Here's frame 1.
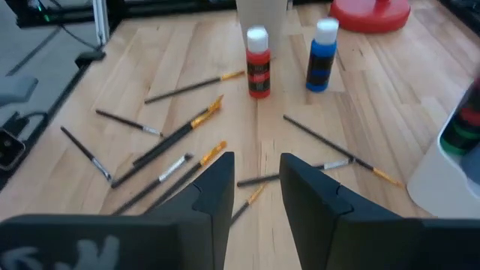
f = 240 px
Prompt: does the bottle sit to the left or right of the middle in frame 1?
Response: right

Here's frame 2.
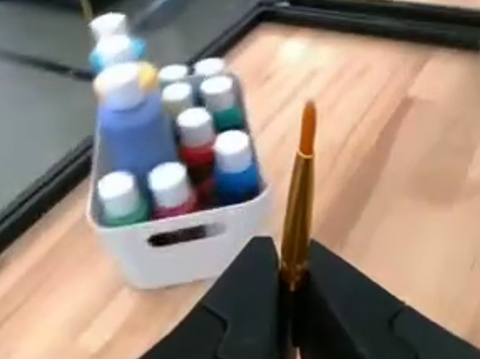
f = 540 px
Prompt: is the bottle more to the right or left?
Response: left

